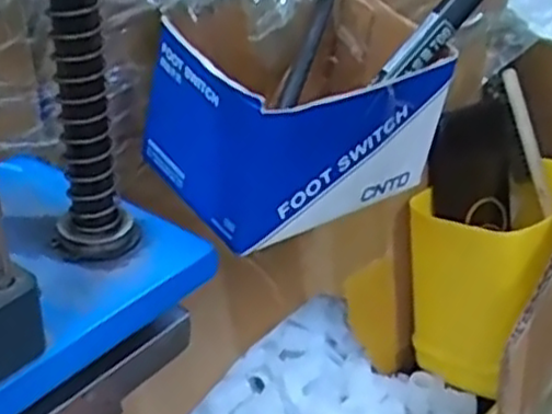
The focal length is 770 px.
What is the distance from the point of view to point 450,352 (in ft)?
1.739

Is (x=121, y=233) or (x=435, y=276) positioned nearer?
(x=121, y=233)

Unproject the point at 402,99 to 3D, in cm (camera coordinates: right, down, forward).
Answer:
(5.5, -4.7, 33.3)

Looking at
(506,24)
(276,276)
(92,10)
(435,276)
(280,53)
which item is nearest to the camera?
(92,10)

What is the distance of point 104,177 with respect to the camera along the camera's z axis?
289 mm

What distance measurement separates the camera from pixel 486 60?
1.897 feet

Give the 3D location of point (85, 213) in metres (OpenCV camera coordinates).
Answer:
(-0.072, 0.002, 0.294)

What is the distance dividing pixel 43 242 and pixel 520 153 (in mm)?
393

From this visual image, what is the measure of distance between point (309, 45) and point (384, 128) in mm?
61

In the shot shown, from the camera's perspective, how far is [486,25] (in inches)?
21.38

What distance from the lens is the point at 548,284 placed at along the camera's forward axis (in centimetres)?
46.1

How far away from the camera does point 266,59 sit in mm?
382

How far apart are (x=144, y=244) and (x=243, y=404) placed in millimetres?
223

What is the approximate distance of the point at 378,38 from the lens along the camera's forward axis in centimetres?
38.5

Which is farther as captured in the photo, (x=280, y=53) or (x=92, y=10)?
(x=280, y=53)

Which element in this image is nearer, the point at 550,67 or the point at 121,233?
the point at 121,233

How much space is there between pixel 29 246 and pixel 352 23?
0.654 ft

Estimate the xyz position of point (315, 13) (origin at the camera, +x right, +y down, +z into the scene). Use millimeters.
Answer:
(20, -96, 381)

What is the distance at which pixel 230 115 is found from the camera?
0.987ft

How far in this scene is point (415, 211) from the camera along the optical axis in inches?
20.07

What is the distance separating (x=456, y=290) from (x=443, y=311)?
2.1 centimetres

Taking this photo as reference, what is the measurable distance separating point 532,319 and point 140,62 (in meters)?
0.270

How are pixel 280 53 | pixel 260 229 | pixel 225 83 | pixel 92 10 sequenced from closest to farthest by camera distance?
pixel 92 10 → pixel 225 83 → pixel 260 229 → pixel 280 53
